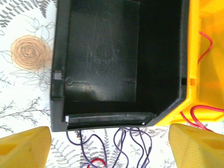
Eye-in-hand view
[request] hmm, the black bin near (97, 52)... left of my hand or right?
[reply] Left
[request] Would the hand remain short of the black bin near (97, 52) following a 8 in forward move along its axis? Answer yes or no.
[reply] No
